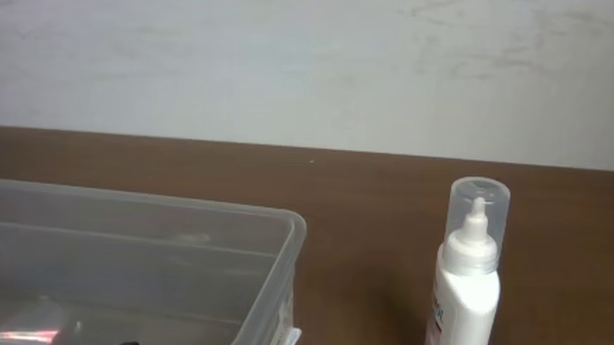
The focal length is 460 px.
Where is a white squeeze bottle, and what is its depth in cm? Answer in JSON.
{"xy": [466, 283], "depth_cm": 23.6}
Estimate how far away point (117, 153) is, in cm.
59.5
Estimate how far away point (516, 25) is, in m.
0.539
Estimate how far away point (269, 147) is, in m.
0.635
